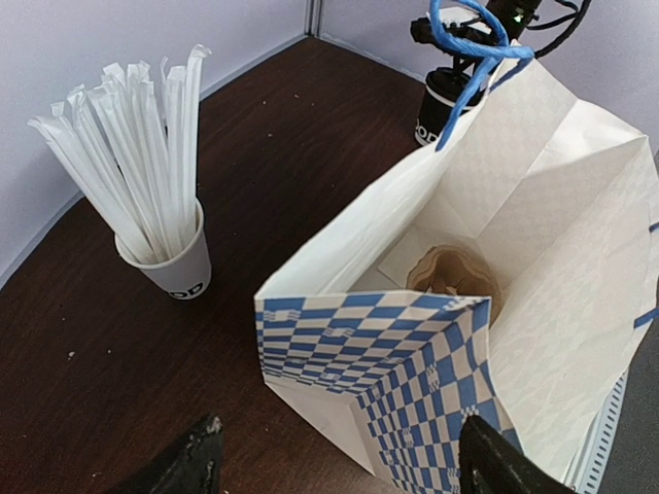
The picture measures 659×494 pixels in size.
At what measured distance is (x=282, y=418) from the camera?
323 millimetres

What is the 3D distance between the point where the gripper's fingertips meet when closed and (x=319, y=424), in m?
0.259

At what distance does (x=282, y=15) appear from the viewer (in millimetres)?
610

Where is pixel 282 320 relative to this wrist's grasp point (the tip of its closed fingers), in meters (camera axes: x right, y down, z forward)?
(-0.020, -0.032, 0.021)

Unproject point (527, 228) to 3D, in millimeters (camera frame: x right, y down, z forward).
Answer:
(193, -29, 317)

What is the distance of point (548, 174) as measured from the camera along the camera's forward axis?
0.834 feet

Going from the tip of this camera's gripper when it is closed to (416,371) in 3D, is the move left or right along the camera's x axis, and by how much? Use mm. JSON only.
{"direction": "right", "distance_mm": 36}

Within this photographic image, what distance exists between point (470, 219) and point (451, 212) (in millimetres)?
27

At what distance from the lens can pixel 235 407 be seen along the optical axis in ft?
1.055

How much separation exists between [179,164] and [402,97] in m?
0.473

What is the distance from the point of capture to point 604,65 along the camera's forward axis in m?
0.428

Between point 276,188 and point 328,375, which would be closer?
point 328,375

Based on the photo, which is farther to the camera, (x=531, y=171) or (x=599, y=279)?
(x=531, y=171)

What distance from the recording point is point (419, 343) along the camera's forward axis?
140 mm

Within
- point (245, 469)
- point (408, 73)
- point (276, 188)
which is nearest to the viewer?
point (245, 469)

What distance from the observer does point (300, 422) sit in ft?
1.060

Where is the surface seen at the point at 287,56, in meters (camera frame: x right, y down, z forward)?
(-0.104, -0.412, 0.623)

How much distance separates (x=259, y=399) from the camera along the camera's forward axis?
32.9 cm

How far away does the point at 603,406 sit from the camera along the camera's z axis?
0.356 meters

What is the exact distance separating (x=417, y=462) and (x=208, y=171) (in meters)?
0.438

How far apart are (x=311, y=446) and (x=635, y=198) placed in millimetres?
354

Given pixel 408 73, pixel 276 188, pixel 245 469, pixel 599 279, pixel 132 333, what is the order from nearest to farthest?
pixel 599 279
pixel 245 469
pixel 132 333
pixel 276 188
pixel 408 73

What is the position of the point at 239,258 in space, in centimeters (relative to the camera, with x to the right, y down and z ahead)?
(-11.8, 0.1, 40.1)

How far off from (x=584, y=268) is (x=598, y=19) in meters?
0.522

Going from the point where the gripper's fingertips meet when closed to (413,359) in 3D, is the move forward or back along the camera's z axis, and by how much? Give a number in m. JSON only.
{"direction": "forward", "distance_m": 0.061}

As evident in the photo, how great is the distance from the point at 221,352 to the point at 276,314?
0.895 ft

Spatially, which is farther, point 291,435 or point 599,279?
point 291,435
